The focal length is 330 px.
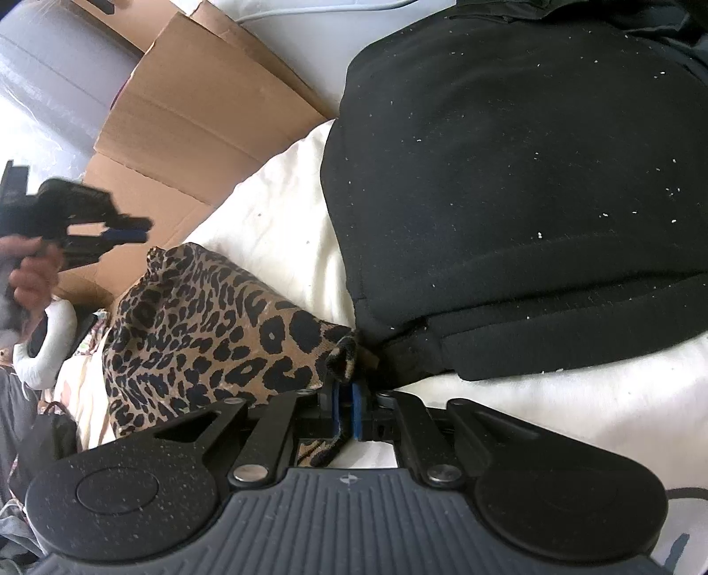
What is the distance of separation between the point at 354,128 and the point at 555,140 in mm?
149

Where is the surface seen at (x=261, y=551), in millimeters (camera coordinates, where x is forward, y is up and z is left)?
(37, -39, 13)

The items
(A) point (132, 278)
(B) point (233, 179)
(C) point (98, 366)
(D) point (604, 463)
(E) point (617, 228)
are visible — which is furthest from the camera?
(A) point (132, 278)

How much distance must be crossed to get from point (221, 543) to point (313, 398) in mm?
63

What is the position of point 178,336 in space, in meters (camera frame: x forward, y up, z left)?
(0.270, -0.037, 0.155)

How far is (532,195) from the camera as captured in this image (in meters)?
0.117

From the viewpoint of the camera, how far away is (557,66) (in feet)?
0.415

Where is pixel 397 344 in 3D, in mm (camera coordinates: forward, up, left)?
(162, -25, -25)

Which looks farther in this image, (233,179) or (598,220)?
(233,179)

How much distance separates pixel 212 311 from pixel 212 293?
0.80 inches

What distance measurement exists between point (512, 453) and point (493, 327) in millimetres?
65

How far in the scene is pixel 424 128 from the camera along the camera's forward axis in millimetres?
165

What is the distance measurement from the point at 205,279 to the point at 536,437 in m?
0.296

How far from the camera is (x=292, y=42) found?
0.262 meters

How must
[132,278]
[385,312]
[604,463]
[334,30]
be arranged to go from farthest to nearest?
[132,278] → [334,30] → [385,312] → [604,463]

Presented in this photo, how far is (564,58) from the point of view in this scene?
0.124 metres

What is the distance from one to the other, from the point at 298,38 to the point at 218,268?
0.254m

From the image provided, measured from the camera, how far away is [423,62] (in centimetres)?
18.8

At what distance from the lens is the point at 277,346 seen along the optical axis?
18.9cm

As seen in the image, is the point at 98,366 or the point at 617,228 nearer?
the point at 617,228

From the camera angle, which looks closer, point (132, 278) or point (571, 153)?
point (571, 153)

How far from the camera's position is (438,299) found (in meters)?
0.131

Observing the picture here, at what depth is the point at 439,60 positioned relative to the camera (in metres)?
0.180
